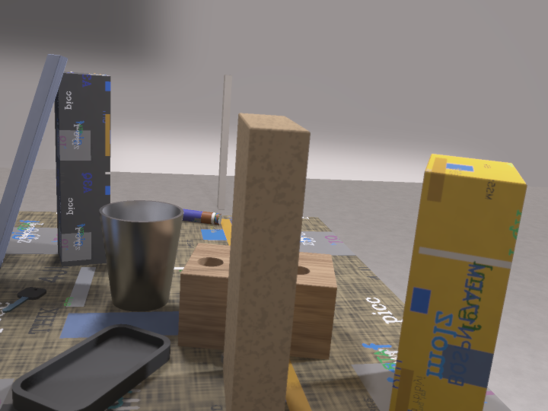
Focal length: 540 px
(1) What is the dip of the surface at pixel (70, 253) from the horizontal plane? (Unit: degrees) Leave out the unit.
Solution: 90
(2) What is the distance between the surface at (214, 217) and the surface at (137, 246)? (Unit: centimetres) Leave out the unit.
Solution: 32.6
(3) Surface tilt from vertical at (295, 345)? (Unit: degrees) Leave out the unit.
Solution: 0
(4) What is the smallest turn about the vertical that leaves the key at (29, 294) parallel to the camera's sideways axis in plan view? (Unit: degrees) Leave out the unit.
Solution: 81
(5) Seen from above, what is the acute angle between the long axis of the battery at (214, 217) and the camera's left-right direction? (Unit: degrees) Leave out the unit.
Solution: 10
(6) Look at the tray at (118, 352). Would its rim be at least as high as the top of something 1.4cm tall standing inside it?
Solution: No
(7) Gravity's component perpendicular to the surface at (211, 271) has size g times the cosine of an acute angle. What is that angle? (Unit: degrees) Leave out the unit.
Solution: 0
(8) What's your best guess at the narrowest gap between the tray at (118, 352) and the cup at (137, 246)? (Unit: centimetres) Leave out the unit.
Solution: 5.0
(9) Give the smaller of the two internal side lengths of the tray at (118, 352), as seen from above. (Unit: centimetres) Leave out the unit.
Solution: 5.4
